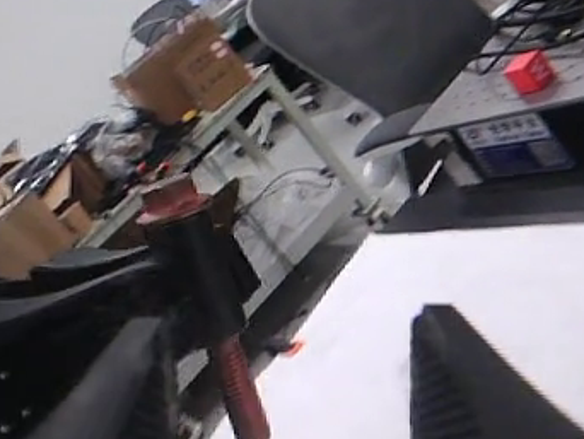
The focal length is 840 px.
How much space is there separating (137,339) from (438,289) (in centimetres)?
69.3

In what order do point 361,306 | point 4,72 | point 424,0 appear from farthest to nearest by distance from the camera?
point 4,72 → point 424,0 → point 361,306

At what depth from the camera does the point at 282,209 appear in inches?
110.84

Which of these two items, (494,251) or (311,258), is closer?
(494,251)

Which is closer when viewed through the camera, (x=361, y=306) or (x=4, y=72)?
(x=361, y=306)

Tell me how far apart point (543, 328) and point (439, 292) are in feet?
0.484

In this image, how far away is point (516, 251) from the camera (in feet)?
2.443

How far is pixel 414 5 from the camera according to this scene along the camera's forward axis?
5.687ft

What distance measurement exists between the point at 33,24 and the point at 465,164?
3.125 m

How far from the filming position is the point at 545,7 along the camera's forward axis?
0.906m

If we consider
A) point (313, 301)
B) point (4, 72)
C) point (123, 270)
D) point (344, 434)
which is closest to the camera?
point (123, 270)

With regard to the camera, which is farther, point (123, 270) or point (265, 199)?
point (265, 199)

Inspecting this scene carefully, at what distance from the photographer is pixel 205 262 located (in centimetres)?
24.0

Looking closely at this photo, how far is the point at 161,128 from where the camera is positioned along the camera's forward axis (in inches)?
102.75

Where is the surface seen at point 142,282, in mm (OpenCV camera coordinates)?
(-42, 18, 241)

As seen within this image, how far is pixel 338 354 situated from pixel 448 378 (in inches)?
28.25

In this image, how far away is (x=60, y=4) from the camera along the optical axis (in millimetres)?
3706

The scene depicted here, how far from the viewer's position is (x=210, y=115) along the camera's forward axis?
257.4 cm

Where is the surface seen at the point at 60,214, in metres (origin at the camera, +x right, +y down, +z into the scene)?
(-0.657, -0.015, 2.396)

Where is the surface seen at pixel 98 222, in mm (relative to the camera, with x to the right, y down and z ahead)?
(-554, 9, 2415)

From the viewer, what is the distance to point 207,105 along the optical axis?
256.7 centimetres

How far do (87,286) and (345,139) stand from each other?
333.6 cm

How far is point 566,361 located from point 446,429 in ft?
1.724
